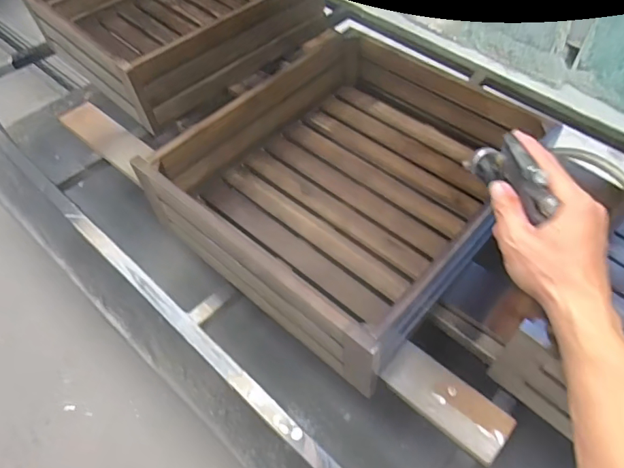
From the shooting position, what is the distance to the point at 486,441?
0.690 meters

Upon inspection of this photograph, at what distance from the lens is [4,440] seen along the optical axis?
141.2cm

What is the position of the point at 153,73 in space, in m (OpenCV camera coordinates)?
(-0.327, -0.334, 1.038)

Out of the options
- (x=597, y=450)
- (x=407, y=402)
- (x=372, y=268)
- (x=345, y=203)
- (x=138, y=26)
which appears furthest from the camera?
(x=138, y=26)

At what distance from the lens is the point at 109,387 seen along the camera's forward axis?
56.83 inches

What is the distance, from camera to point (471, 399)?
0.729 metres

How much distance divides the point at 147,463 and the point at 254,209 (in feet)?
2.678

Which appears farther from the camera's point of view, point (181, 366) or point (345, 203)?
point (181, 366)

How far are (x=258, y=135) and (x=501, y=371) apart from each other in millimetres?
637

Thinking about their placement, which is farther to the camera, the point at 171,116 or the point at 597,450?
the point at 171,116

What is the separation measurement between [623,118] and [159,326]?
186.5 cm

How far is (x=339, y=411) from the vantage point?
38.51 inches

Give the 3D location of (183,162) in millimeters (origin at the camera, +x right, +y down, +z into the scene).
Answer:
(-233, -129, 907)

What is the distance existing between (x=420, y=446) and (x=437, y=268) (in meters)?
0.382

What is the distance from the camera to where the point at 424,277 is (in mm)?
691

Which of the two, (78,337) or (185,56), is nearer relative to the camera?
(185,56)

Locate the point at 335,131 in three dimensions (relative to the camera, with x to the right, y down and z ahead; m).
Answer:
(0.052, -0.225, 1.074)

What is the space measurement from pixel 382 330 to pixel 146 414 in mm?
1004

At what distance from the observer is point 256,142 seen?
1.014m

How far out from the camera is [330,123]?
3.564 ft

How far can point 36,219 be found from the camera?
1.366 metres

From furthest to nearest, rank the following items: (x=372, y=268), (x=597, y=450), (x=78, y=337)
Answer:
(x=78, y=337) → (x=372, y=268) → (x=597, y=450)

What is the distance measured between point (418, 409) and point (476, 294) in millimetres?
215
